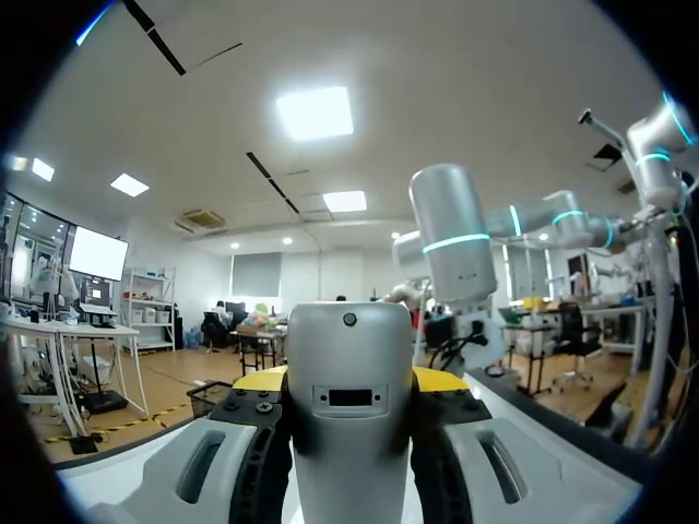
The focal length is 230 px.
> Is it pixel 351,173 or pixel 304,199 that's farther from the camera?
pixel 304,199
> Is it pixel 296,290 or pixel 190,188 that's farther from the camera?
pixel 296,290
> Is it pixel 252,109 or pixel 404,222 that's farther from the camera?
pixel 404,222
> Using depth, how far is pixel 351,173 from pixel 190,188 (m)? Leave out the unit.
2.31
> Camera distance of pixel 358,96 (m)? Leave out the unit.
1.55
